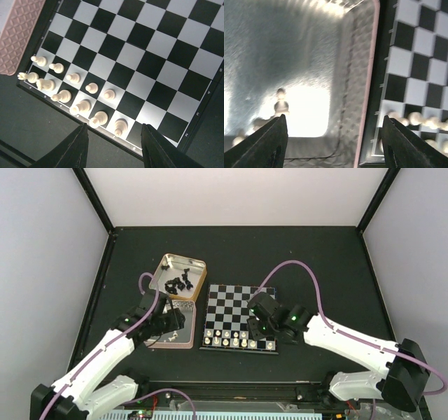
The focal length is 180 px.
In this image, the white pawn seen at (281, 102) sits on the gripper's left.
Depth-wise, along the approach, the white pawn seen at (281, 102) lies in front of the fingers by 2.7 inches.
